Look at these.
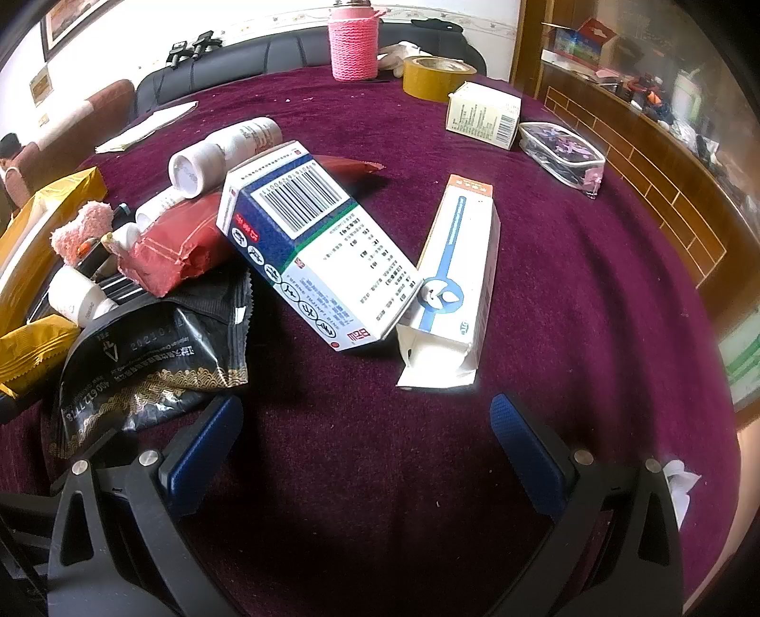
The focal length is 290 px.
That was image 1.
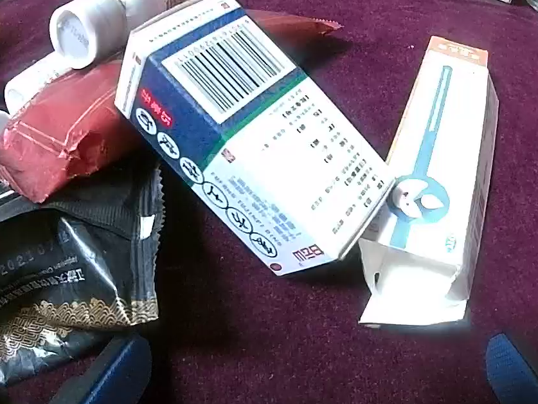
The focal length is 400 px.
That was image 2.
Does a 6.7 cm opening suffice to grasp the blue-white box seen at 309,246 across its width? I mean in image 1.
yes
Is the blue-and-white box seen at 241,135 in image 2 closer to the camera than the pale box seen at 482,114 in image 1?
yes
